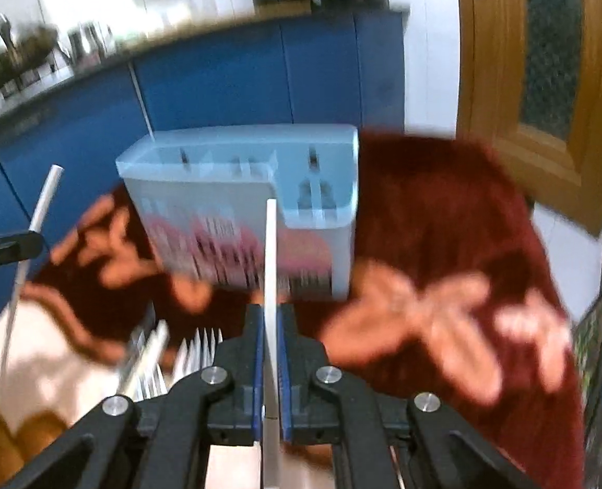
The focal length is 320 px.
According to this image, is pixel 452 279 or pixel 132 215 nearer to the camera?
pixel 452 279

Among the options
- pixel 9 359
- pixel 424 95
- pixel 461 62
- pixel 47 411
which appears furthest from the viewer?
pixel 424 95

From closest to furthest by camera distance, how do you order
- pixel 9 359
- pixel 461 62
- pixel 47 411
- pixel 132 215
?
pixel 47 411
pixel 9 359
pixel 132 215
pixel 461 62

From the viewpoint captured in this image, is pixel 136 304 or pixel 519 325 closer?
pixel 519 325

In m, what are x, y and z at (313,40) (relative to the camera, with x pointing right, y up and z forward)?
(0.058, 0.677, 0.917)

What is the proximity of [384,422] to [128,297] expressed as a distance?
27.3 cm

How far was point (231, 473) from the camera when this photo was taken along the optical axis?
15.7 centimetres

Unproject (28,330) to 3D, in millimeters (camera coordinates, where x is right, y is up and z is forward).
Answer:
(-287, -98, 241)

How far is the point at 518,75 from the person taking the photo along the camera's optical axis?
962 mm

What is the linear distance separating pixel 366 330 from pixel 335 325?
0.024 metres

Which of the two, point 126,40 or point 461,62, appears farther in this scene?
point 461,62

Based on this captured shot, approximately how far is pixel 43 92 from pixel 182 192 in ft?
1.889

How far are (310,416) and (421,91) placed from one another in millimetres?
1626

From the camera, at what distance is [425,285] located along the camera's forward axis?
27.5 centimetres

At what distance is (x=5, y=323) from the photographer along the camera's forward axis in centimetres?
24.6

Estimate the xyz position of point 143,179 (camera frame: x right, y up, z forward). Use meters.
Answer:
(-0.127, 0.053, 0.233)

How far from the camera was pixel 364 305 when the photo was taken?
0.808ft

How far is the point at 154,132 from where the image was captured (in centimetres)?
71.7

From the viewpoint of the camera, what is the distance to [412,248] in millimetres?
294

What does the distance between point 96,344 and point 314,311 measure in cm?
19.4

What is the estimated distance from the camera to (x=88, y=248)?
337 mm

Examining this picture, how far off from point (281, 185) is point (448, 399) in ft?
0.710

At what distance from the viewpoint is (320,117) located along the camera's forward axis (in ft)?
3.645
